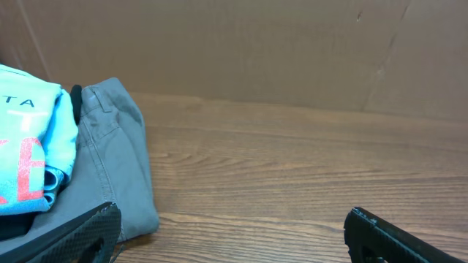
From the wrist camera view, how far is the cloth at pixel (x=38, y=126) from the fingertips? Roughly is fine. Say it as you would aloud.
Twenty-three centimetres.

